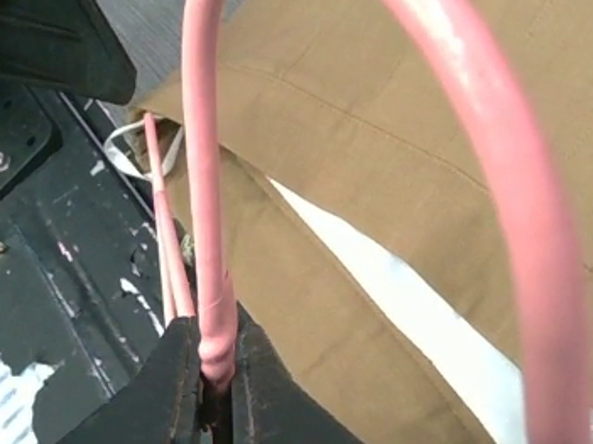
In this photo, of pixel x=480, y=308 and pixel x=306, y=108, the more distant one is pixel x=306, y=108.
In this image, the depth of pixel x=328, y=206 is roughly 30.5 centimetres.
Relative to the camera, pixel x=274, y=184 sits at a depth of 32.3 centimetres.
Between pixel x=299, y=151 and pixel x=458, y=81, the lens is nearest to pixel x=458, y=81.
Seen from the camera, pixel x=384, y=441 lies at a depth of 25.4 centimetres.
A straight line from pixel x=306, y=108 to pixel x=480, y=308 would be 11.3 centimetres long.
